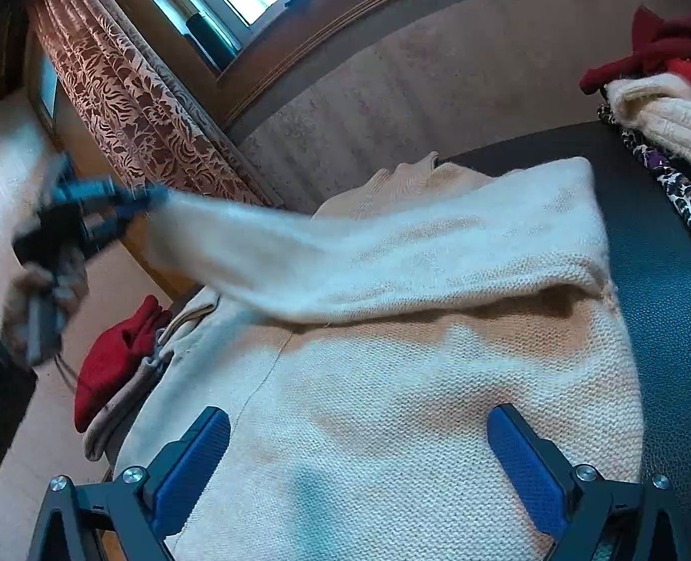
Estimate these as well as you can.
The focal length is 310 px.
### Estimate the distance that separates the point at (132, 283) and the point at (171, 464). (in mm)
1864 mm

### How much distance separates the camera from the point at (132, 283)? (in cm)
149.7 cm

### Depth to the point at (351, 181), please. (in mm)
749 mm

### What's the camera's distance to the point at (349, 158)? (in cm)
70.3 cm

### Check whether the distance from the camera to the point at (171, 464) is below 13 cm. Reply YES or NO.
YES

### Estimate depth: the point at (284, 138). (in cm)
72.9 cm

